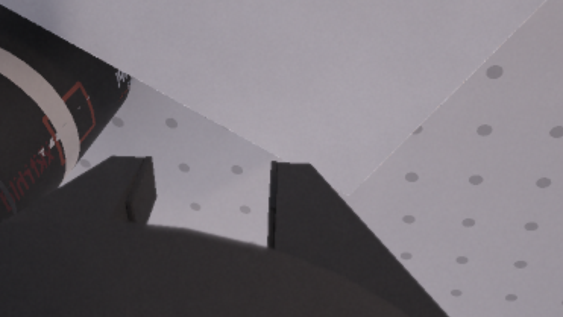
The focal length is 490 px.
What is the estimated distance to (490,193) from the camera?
0.802 feet

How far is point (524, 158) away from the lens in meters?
0.23

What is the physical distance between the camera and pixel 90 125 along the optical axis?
20.0cm

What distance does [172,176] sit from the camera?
0.909 ft

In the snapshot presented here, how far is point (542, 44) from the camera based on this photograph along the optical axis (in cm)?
19.0

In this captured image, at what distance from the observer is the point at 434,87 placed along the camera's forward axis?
0.484 feet

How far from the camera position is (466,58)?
0.14 m
